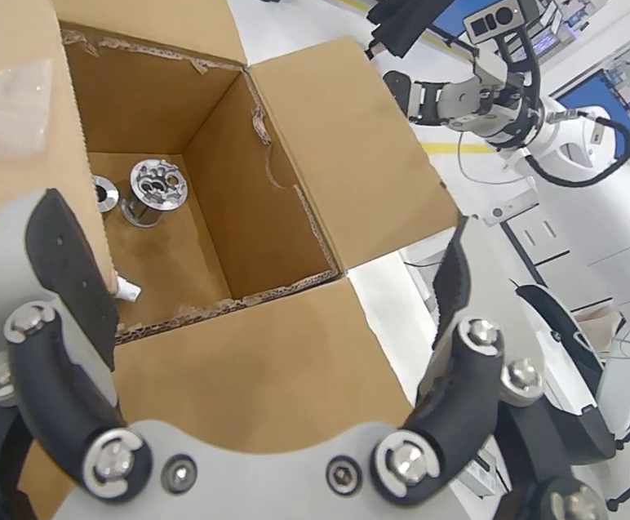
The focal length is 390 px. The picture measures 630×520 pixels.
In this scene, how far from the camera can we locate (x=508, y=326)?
97 mm

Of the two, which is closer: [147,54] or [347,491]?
[347,491]

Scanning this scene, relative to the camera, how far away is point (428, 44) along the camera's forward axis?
3.941m

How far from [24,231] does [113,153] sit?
36.8 cm

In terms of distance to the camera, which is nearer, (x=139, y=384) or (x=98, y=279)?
(x=98, y=279)

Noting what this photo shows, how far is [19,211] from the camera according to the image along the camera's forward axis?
8.2cm

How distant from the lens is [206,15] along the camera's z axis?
34.2 centimetres

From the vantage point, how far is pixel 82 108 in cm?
30.7

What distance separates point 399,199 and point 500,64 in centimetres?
14.5

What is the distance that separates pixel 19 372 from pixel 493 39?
1.609ft

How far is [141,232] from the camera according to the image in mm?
388

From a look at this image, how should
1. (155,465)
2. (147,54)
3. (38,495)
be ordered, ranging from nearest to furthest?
(155,465) < (38,495) < (147,54)

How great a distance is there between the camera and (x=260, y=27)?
6.559 feet

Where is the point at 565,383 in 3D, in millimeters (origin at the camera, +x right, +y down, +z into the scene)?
(965, 473, 1679)

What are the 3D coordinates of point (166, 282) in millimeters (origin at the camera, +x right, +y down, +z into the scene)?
(-151, 24, 389)

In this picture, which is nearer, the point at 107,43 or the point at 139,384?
the point at 139,384

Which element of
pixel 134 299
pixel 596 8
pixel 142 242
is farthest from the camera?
pixel 596 8

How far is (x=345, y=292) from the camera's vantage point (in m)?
0.318

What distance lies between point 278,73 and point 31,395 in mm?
368

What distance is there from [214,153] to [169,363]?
274mm

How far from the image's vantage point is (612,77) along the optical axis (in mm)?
5225

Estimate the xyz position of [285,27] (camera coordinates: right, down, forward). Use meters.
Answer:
(-0.165, -1.402, 2.174)

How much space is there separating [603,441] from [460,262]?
1970 mm
